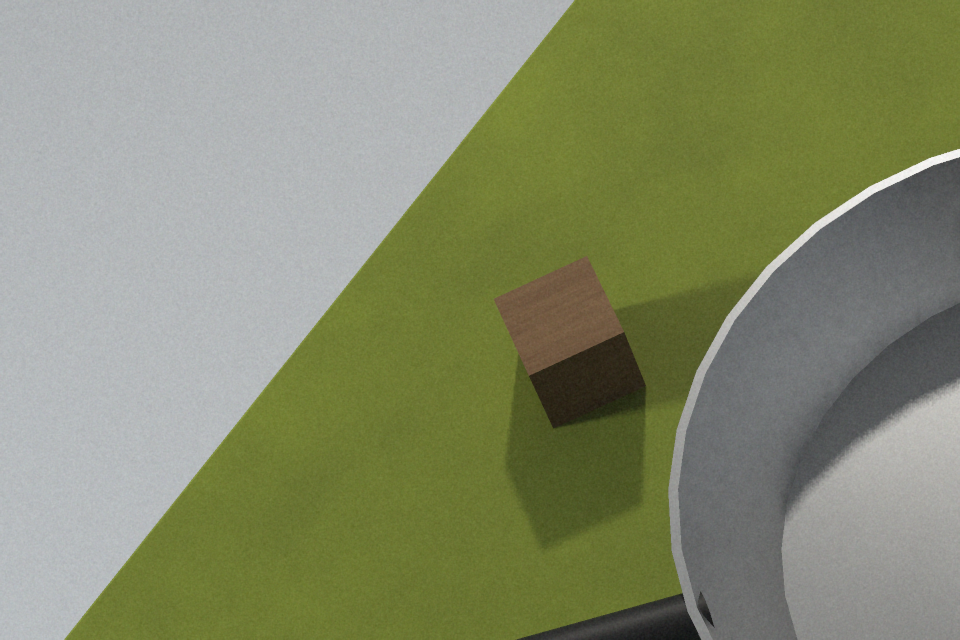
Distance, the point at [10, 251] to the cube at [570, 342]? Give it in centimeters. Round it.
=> 112
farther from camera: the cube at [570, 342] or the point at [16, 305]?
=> point at [16, 305]
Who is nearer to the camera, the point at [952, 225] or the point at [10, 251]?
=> point at [952, 225]
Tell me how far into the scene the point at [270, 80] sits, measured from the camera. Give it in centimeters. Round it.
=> 210
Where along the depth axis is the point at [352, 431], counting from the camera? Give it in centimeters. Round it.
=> 105
